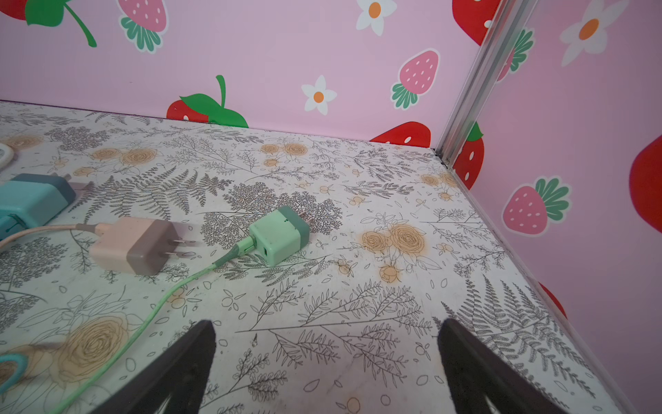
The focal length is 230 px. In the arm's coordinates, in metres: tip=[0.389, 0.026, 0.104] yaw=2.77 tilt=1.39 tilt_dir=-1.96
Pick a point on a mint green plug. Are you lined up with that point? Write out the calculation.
Mint green plug: pixel (281, 232)
Where the gripper would land if lowered vertically: (310, 408)
Offset right in the image: about -0.038 m
Offset up in the image: about 0.114 m
Image right, in the arm's axes = (cos(yaw), sin(yaw)) = (cos(2.77), sin(2.77)) = (-0.932, 0.363)
Image up, in the arm's axes = (-sin(yaw), cos(yaw)) = (-0.363, -0.932)
Move = offset right * image right + offset up * image up = -0.038 * (-0.932, 0.363) + 0.114 * (-0.363, -0.932) = (-0.006, -0.120) m
New position = tip + move = (0.389, 0.026) + (-0.006, -0.120) = (0.383, -0.094) m
Distance to move = sqrt((-0.006)^2 + (-0.120)^2) = 0.120 m
Lined up (within 0.02 m)? 0.120 >= 0.02, so no
